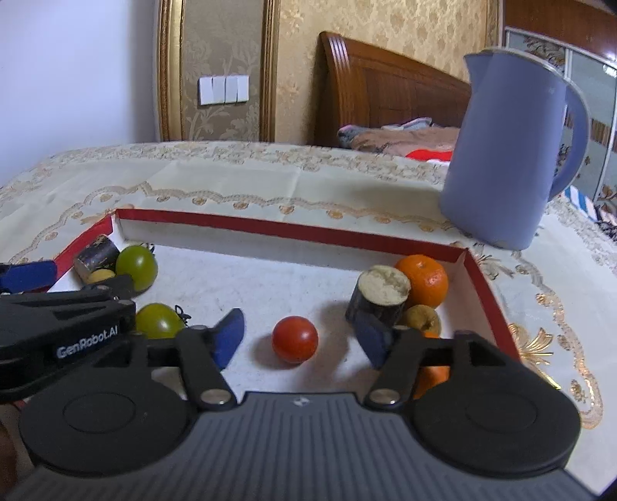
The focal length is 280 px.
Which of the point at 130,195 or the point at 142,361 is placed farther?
the point at 130,195

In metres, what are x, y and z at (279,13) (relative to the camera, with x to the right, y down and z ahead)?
(-0.071, -0.806, 0.757)

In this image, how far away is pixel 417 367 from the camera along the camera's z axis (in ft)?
0.224

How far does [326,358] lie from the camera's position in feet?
0.529

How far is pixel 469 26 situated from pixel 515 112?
236.9 cm

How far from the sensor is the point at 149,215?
0.230 meters

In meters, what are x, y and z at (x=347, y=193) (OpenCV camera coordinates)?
(0.062, -0.067, 0.365)

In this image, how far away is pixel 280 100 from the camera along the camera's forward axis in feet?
3.294

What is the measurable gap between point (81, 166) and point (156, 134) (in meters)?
0.401

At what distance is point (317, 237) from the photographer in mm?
222

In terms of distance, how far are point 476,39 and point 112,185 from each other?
108.26 inches

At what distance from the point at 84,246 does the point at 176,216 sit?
0.090 meters

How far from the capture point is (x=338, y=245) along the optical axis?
0.727ft

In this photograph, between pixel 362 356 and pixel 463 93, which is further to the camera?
pixel 463 93

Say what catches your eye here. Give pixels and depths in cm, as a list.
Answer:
- red tomato [295, 339]: 14.9 cm
- orange [422, 280]: 17.6 cm
- blue jug [509, 154]: 24.6 cm
- shallow red-rimmed box [293, 230]: 22.2 cm
- brownish fruit [420, 318]: 15.7 cm
- embroidered tablecloth [231, 181]: 38.0 cm

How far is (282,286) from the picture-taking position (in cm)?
21.1

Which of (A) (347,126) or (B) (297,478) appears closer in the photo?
(B) (297,478)

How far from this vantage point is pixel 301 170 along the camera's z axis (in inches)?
16.71
